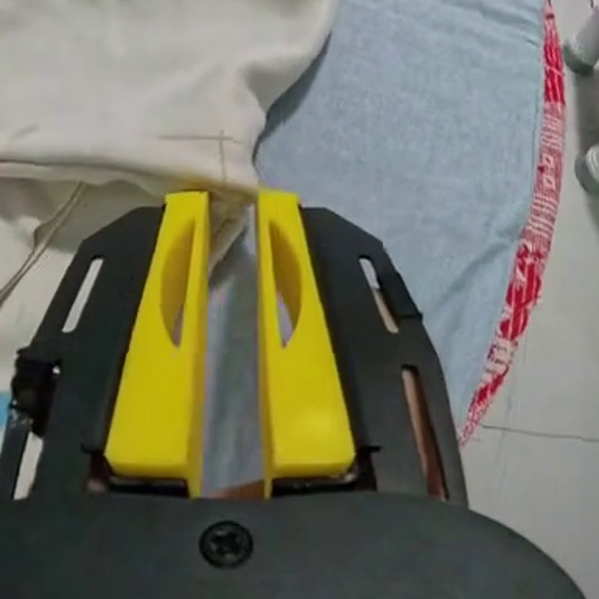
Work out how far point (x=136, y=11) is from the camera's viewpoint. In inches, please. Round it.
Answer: Roughly 7 in.
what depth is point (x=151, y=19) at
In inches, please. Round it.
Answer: Roughly 7 in.
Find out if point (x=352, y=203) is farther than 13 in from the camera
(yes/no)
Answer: No.
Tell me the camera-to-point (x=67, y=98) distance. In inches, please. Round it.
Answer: Roughly 7 in.
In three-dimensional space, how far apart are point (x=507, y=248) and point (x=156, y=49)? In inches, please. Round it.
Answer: Roughly 8 in.
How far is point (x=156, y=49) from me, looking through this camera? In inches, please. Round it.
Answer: Roughly 7 in.
